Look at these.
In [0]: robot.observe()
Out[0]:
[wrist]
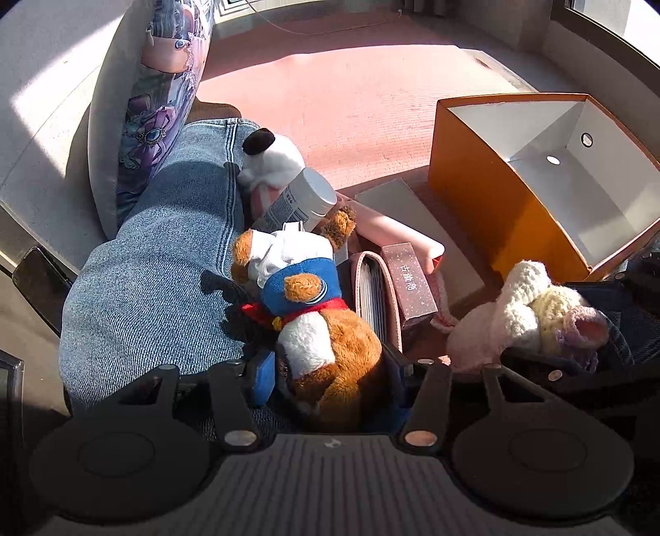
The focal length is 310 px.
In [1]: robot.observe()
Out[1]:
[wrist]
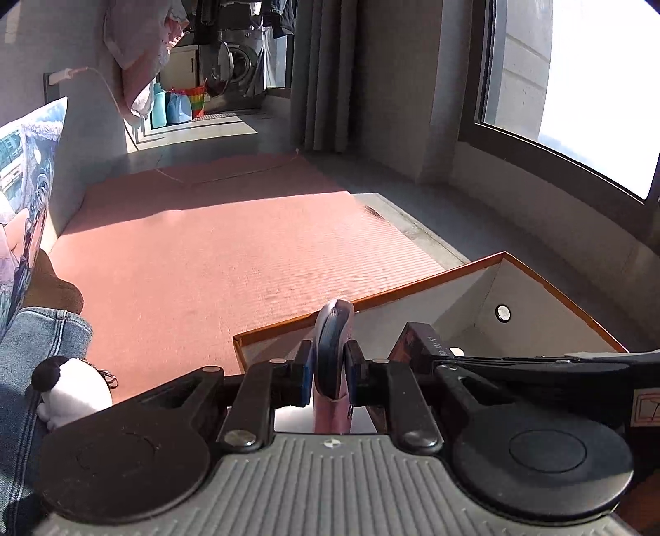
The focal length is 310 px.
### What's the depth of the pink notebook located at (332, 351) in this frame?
Approx. 12.7 cm.

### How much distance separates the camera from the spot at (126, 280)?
Approx. 41.7 cm.

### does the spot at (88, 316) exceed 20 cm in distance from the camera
Yes.

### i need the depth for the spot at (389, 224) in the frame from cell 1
Approx. 60.9 cm.

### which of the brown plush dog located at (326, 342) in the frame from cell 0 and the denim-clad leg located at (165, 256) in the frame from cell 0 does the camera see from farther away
The denim-clad leg.

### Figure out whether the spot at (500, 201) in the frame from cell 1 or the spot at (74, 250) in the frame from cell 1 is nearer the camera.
The spot at (74, 250) in the frame from cell 1.

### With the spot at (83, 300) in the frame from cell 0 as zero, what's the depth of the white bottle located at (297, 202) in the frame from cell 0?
Approx. 11.5 cm.

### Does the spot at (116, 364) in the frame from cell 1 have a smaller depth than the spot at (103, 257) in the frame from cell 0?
No.

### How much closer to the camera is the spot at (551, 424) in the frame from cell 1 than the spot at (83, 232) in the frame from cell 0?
22.1 cm.

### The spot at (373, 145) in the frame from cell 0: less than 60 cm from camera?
Yes.

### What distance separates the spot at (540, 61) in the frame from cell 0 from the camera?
Approx. 59.4 cm.

